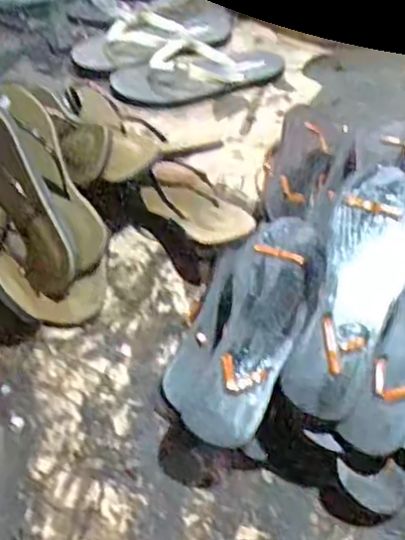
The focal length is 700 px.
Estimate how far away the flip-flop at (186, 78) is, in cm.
106.9
